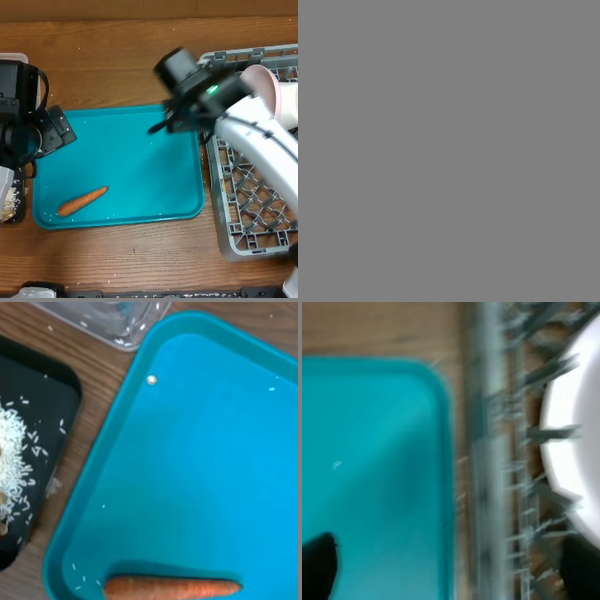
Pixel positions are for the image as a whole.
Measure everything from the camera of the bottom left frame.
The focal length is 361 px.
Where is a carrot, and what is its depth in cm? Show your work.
Location: (170, 589)
Opposite edges: (103, 590), (238, 590)
Apparent size = 238 - 103 = 135 px
Actual size ≈ 12.6 cm
Depth = focal length · actual size / apparent size = 361 · 12.6 / 135 = 33.7 cm
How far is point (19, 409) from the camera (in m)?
0.32
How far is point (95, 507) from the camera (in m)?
0.34
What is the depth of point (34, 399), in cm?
32.5
